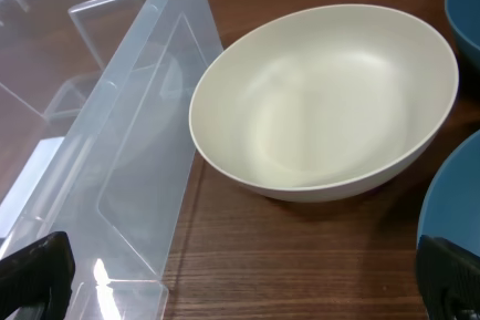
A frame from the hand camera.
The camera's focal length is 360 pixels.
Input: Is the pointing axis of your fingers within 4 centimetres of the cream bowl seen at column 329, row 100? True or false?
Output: false
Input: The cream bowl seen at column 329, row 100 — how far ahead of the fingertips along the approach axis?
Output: Estimated 8.9 inches.
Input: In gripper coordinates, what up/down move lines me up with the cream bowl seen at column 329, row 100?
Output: Move 1.8 inches down.
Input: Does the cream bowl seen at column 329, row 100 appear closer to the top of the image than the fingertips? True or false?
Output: True.
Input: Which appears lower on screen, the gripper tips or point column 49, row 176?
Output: The gripper tips are lower in the picture.
